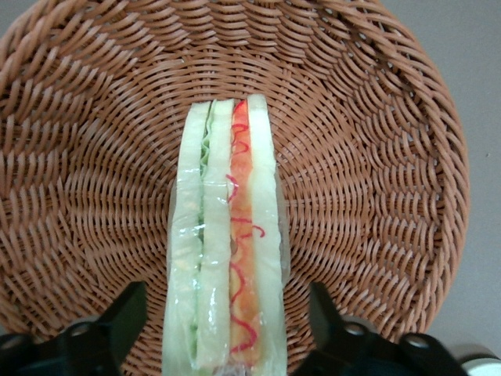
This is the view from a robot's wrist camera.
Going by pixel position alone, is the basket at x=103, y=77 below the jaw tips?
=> no
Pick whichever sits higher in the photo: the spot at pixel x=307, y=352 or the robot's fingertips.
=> the robot's fingertips
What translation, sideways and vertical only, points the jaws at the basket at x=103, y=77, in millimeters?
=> 82 left / 118 up
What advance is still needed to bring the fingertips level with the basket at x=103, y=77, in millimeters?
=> 49
